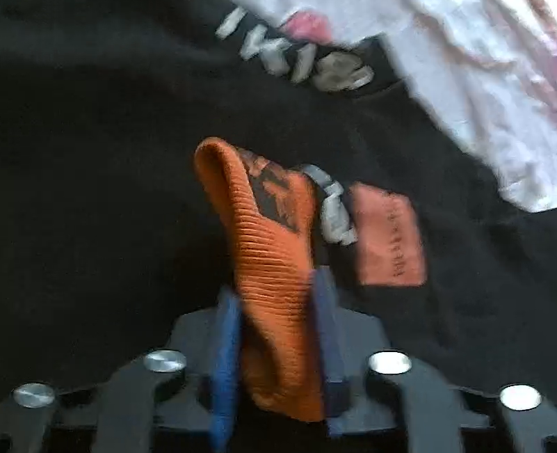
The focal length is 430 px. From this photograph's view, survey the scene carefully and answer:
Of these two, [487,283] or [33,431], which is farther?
[487,283]

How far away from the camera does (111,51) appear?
12.8 cm

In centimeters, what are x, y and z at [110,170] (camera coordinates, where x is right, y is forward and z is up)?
(-5.1, 12.2, 1.6)

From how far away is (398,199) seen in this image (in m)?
0.202

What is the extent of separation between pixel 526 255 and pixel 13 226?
276mm

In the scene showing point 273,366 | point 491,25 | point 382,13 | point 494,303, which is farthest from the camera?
point 491,25

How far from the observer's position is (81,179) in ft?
0.378

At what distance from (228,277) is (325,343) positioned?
0.057m

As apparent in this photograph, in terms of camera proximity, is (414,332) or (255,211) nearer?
(255,211)

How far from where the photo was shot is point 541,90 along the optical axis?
47.8 centimetres

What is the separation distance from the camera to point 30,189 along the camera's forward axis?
0.104 meters

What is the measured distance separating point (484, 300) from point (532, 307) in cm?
4.2

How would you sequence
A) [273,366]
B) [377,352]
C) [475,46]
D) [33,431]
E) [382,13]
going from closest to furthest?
[33,431] < [377,352] < [273,366] < [382,13] < [475,46]

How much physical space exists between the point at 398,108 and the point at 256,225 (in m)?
0.151

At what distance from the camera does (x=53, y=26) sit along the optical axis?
0.117 metres

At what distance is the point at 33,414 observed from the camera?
6.2 cm

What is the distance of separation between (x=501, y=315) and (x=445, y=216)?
68 millimetres

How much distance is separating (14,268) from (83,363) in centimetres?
3.0

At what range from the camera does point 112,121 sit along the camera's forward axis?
0.126 metres

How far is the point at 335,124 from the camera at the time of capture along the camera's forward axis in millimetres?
194

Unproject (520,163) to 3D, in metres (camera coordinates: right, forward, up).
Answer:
(0.211, 0.329, 0.050)

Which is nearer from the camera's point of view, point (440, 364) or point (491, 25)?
point (440, 364)

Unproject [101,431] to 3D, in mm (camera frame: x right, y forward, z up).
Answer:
(-28, 60, -34)
